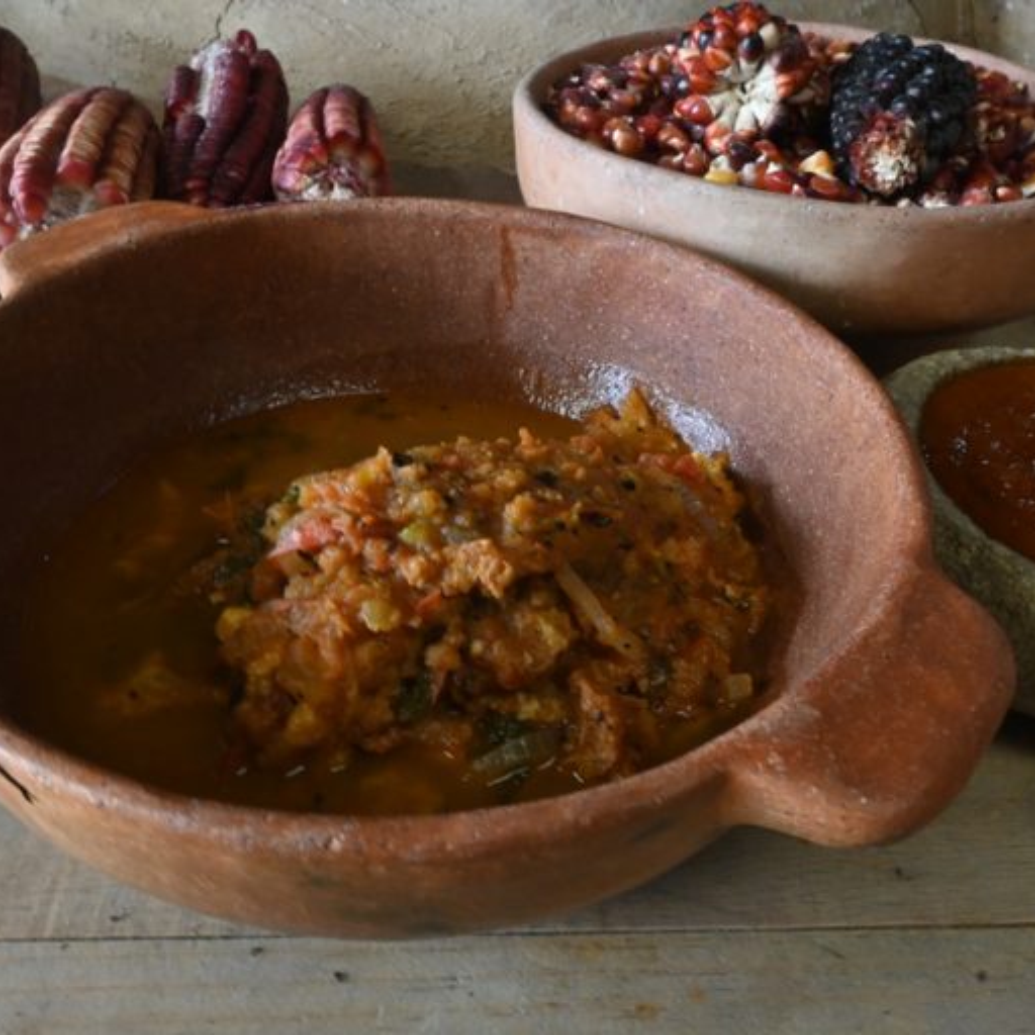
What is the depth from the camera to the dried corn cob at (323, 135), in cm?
47.5
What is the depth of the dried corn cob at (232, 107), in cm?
47.0
